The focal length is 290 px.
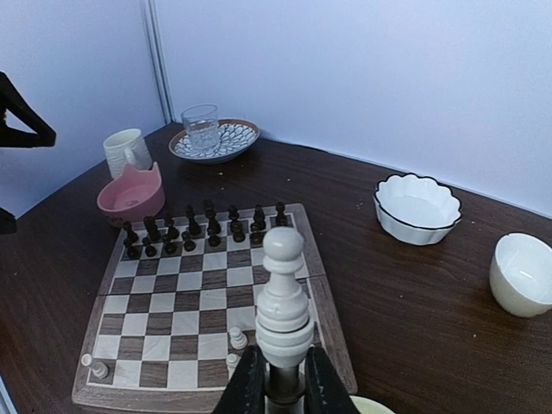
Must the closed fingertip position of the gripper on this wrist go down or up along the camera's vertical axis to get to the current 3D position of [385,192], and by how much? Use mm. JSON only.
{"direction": "up", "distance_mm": 73}

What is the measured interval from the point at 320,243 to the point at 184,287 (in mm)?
195

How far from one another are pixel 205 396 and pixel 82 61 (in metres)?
0.788

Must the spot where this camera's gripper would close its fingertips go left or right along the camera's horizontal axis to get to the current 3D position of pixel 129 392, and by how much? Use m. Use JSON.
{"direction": "left", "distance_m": 0.148}

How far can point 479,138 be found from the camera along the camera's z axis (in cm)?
45.7

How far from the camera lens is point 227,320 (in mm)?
288

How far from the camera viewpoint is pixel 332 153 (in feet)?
2.154

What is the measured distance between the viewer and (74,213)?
49.4cm

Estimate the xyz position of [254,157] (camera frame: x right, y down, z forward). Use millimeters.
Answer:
(-55, -102, 624)

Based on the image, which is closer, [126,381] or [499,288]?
[126,381]

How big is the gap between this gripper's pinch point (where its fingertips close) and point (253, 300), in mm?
224

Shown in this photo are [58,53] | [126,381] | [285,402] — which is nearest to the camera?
[285,402]

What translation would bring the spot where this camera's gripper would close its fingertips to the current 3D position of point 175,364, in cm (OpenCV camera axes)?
(-10.5, 10.3, 15.5)

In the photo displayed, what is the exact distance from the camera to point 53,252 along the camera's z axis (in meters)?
0.405

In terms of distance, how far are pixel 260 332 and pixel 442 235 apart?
372 mm

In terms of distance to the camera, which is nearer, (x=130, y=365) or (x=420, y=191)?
(x=130, y=365)

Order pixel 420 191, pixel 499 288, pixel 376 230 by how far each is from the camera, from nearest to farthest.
pixel 499 288, pixel 376 230, pixel 420 191

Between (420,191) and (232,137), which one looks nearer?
(420,191)

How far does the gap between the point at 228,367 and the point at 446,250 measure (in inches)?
13.12

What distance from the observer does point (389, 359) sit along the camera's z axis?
10.38 inches

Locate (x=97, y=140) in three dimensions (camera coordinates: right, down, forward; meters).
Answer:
(-0.508, -0.180, 0.695)

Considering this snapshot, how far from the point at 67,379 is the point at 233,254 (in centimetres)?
26.9

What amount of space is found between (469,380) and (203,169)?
0.574 metres

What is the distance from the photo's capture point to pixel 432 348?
265mm

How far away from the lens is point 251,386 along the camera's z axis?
0.219 feet

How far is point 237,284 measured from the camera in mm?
327

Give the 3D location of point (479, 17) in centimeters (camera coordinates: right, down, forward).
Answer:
(33.8, -31.7, 34.4)
